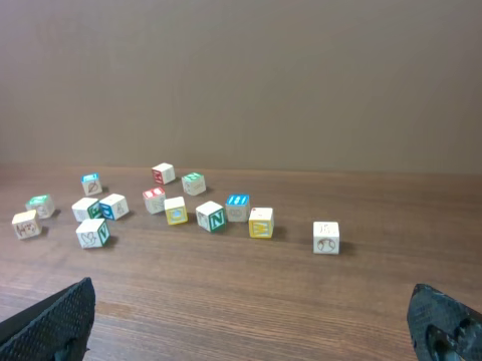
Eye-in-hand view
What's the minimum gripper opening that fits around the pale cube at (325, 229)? 3.0 cm
